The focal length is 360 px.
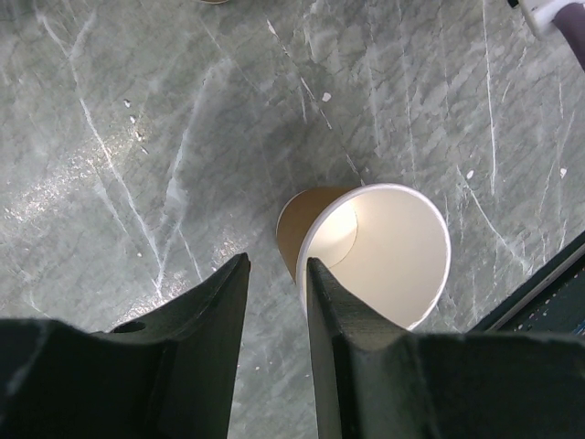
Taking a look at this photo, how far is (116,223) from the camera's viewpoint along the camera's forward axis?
0.226m

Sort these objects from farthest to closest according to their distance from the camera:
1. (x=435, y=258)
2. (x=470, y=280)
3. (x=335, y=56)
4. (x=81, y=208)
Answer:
(x=470, y=280) > (x=335, y=56) > (x=81, y=208) > (x=435, y=258)

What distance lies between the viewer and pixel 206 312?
0.087 m

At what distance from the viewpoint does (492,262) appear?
12.88 inches

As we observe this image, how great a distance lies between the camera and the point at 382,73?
0.841ft

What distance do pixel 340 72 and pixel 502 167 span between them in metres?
0.169

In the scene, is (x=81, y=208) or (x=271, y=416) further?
(x=271, y=416)

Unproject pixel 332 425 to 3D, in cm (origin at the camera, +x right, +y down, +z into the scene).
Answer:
(0.9, 4.4, 7.6)

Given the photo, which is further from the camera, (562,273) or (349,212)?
(562,273)

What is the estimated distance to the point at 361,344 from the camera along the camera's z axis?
0.063m

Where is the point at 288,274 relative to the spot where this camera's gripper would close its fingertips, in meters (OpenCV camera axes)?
(0.004, 0.022, 0.120)

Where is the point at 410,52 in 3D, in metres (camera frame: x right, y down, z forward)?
(0.087, -0.123, 0.259)

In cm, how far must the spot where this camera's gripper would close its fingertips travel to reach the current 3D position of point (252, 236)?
10.8

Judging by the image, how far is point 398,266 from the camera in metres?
0.217

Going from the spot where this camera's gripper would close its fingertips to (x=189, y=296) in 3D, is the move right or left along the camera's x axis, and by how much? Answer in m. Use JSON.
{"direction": "left", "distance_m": 0.022}

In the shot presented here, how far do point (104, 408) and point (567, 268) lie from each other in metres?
0.439

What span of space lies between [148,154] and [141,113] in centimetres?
2.4

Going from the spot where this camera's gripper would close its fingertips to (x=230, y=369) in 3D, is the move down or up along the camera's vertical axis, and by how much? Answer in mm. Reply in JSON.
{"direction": "down", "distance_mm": 31}

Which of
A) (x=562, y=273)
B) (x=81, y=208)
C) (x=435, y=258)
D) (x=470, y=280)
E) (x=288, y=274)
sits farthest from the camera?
(x=562, y=273)

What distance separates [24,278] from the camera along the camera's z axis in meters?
0.218

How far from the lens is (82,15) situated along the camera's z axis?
19.8 centimetres

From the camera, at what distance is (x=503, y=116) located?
0.968 ft

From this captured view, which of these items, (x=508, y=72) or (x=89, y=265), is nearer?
(x=89, y=265)

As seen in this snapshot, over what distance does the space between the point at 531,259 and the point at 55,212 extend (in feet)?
1.304

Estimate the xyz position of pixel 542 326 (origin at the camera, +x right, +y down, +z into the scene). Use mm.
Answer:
(259, 108, 365)

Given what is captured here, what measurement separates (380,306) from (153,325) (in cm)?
15.8

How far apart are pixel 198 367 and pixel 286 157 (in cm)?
18.8
